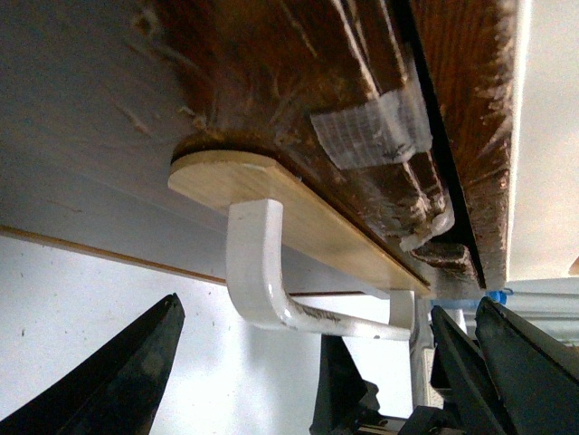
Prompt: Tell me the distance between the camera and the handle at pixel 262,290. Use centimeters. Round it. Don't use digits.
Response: eight centimetres

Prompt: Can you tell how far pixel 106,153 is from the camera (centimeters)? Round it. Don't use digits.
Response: eight centimetres

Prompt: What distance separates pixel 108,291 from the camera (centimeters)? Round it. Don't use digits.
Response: twenty-one centimetres

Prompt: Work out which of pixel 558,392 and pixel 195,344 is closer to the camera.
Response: pixel 558,392

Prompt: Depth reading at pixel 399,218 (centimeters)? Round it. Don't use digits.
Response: ten centimetres

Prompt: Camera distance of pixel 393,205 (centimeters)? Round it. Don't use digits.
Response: nine centimetres

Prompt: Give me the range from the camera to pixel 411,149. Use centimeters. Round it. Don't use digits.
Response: seven centimetres

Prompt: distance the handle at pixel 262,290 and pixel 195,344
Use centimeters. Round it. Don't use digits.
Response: twenty-one centimetres

